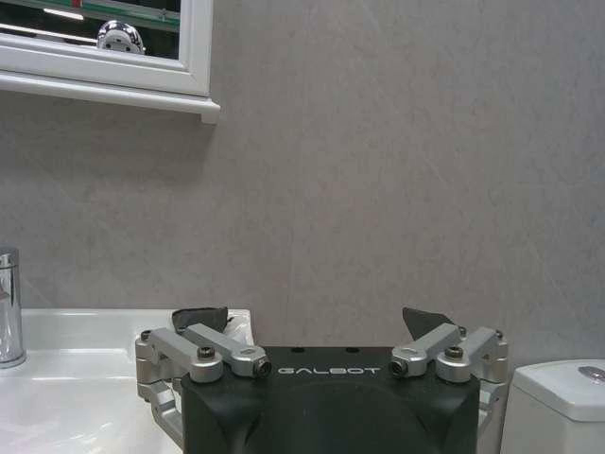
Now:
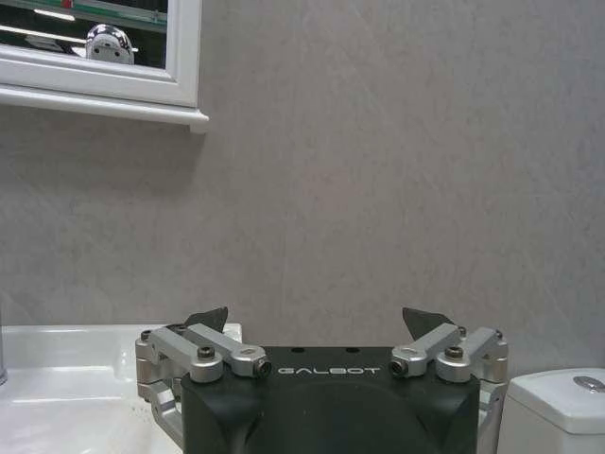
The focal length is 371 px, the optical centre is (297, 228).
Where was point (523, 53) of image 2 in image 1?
[529, 45]
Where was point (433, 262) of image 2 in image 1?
[439, 252]
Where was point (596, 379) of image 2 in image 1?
[600, 369]
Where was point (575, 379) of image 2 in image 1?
[580, 369]
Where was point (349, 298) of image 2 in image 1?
[355, 286]
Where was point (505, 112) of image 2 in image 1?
[511, 103]
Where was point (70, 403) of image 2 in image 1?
[86, 382]
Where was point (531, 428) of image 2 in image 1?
[536, 417]
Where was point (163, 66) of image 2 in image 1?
[175, 57]
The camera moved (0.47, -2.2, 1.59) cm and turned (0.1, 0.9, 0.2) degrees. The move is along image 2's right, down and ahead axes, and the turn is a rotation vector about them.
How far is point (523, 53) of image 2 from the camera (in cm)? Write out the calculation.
In image 1: (529, 45)
Lens distortion: small
With the camera's turn undone = (529, 45) rotated by (-0.1, -0.9, -0.2) degrees = (520, 47)
Shift in y = 47 - 53 = -6 px, too small to triangulate
Estimated depth ≈ 83.3 cm
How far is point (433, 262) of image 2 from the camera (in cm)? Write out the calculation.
In image 1: (439, 252)
Lens distortion: small
With the camera's turn undone = (439, 252) rotated by (-0.1, -0.9, -0.2) degrees = (432, 252)
Shift in y = 252 - 262 = -10 px
Pixels from centre = 252 - 228 = 24 px
Depth = (focal length · move down - pixels from centre · move ahead) / shift = (371 · (-2.2) - 24 · 1.59) / (-10) = (-816.2 - 38.16) / (-10) = -854.36 / (-10) = 85.4 cm
